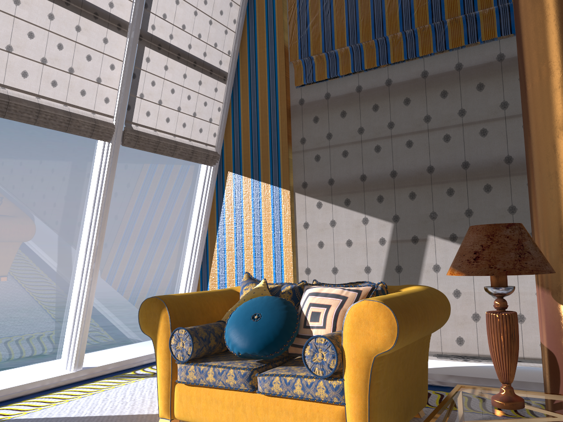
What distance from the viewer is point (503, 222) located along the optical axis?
413cm

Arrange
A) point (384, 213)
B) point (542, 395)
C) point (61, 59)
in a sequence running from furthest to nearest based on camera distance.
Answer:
point (542, 395) → point (384, 213) → point (61, 59)

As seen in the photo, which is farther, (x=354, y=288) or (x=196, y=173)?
(x=196, y=173)

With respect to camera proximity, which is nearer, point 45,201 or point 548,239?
point 548,239

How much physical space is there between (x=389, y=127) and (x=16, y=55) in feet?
10.5

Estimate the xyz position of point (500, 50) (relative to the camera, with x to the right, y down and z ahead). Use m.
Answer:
(1.81, -1.44, 4.23)

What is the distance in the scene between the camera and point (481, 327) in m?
4.17

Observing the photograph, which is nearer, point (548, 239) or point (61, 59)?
point (548, 239)

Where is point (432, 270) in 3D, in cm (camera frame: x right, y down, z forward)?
(127, 49, 441)

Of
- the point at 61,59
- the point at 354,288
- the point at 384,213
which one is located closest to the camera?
the point at 354,288

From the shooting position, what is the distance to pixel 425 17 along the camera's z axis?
4.43 meters

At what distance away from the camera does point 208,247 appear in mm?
5706

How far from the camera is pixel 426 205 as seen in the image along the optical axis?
4.47 metres

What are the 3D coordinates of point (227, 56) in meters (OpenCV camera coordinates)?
(-0.73, -1.82, 5.54)

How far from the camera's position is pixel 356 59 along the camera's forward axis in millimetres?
4845

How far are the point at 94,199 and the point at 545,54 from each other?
3730mm

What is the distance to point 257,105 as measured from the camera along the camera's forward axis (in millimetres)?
5473

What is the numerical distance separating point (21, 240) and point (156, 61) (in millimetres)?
23338

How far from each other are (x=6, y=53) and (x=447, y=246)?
3.84 metres

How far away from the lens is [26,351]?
24.5 m

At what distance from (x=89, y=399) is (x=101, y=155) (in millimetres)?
2083

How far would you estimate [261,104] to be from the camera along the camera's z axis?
5.44 meters

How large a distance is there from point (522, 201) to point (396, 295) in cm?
206
